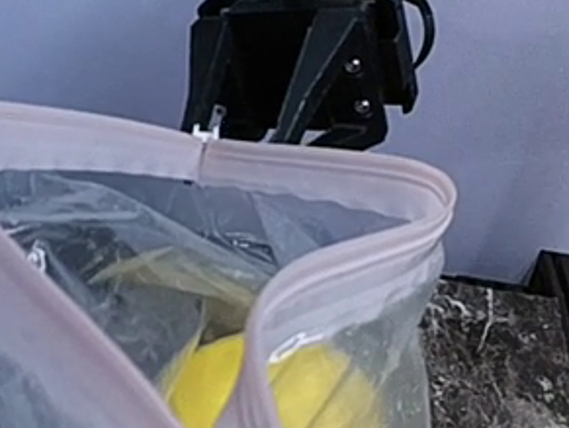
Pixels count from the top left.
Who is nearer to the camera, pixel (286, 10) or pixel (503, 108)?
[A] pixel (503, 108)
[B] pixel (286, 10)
[B] pixel (286, 10)
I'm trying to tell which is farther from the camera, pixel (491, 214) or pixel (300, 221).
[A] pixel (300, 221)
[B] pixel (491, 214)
[B] pixel (491, 214)
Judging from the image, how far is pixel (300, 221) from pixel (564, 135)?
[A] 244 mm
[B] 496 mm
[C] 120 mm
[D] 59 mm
[B] 496 mm
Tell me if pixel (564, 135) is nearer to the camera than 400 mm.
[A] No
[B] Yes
[A] No
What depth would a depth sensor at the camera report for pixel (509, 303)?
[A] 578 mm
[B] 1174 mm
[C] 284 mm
[A] 578 mm
